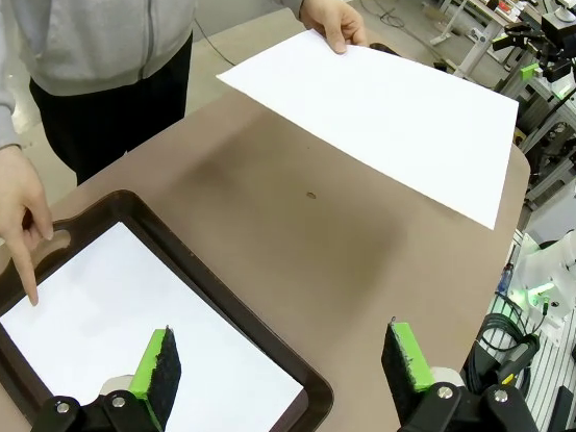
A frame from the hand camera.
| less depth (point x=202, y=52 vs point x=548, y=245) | point x=548, y=245 |
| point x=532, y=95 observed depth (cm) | 226.5 |
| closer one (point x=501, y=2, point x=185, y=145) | point x=185, y=145 |
